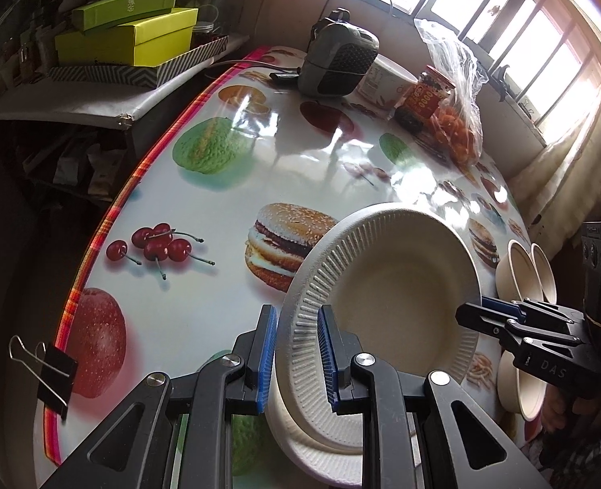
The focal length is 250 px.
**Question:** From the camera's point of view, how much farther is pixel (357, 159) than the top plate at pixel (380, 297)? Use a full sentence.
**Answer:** Seen from the camera, pixel (357, 159) lies further off than the top plate at pixel (380, 297) by about 137mm.

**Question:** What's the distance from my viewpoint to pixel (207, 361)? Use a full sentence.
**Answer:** Pixel (207, 361) sits 138mm from the camera.

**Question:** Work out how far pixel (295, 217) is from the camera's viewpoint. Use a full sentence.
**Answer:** The estimated depth of pixel (295, 217) from the camera is 214mm.

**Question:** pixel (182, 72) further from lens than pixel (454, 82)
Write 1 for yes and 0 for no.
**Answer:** 0

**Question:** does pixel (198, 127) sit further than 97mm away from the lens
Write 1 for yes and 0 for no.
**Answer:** 1

